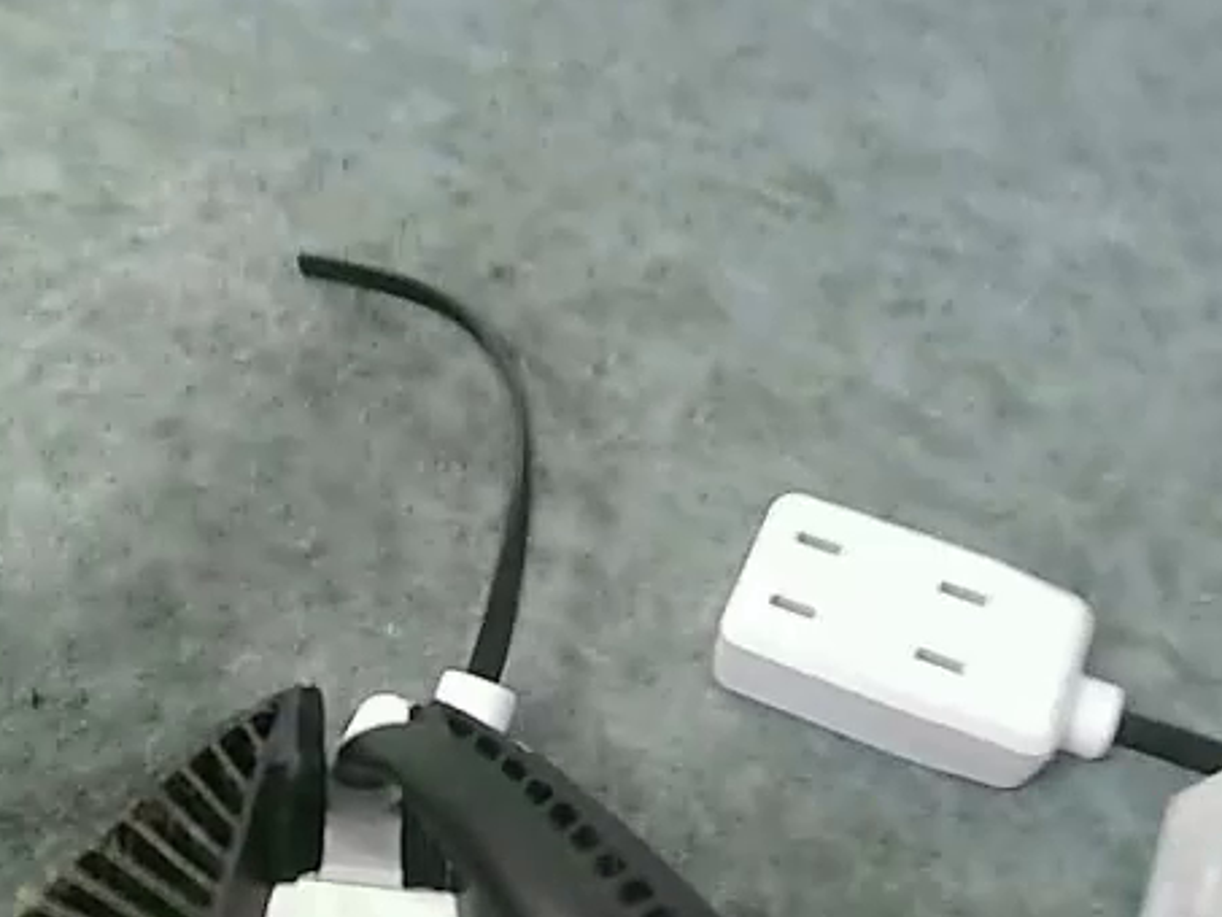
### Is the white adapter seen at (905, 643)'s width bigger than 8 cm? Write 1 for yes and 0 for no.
0

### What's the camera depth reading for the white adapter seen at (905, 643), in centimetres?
17.8

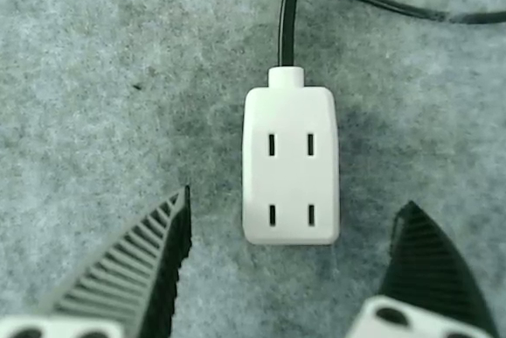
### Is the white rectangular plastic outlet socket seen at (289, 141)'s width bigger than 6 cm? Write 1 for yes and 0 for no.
0

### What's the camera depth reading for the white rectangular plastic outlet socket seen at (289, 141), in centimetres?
11.5

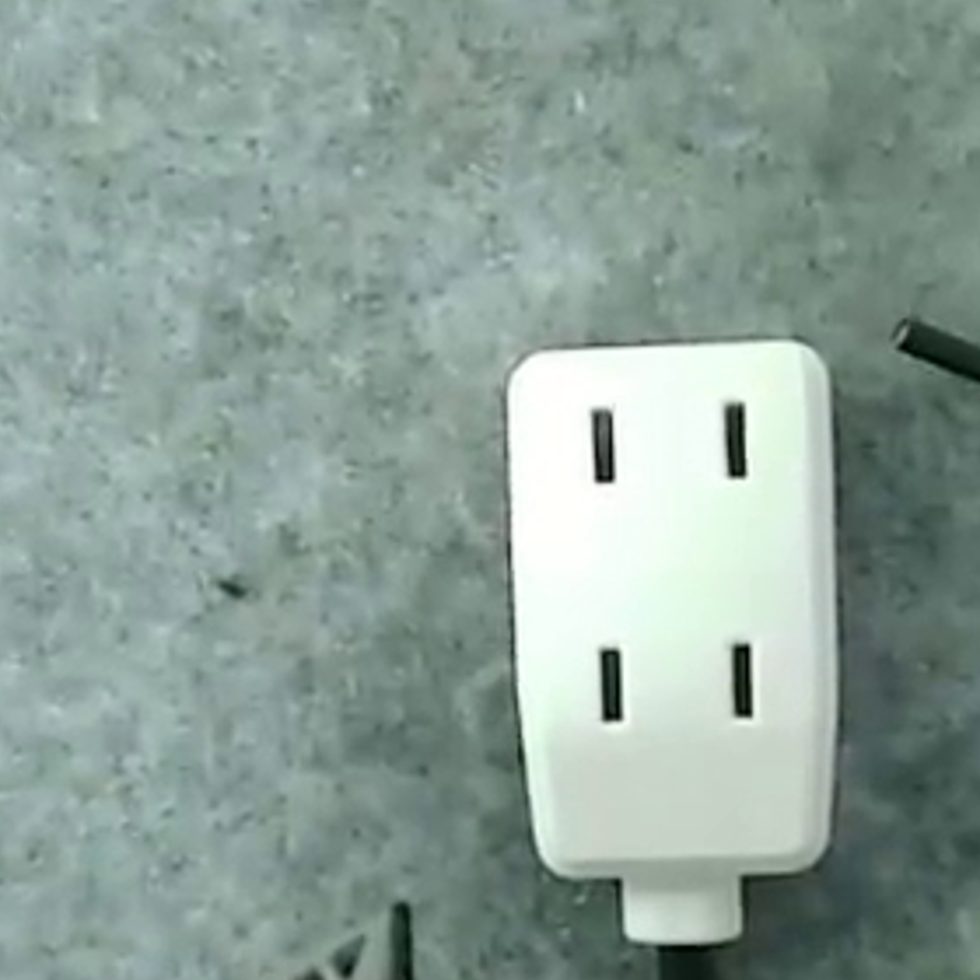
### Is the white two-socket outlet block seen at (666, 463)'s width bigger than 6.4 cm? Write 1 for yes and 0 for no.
0

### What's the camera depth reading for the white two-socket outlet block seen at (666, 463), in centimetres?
14.3

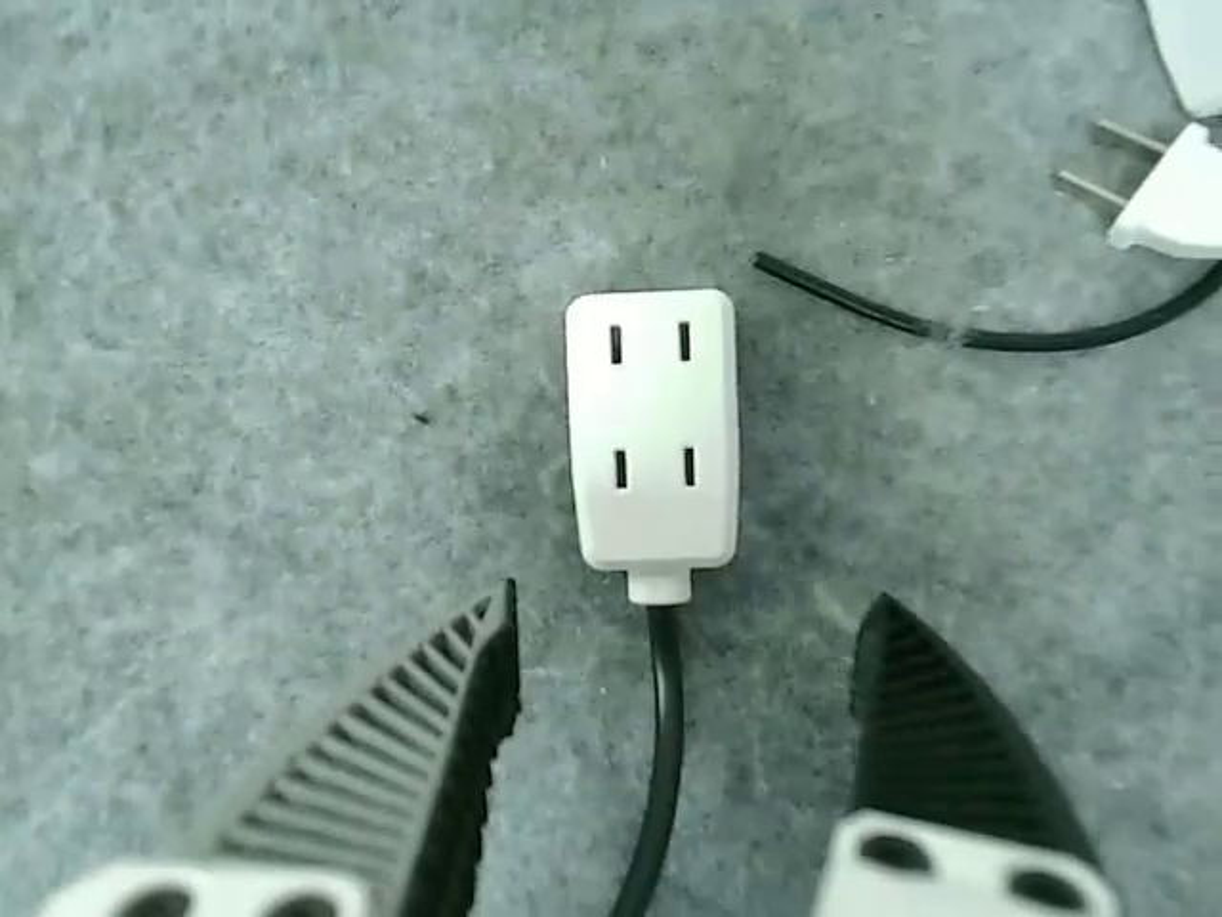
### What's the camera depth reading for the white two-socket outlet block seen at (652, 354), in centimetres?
15.0

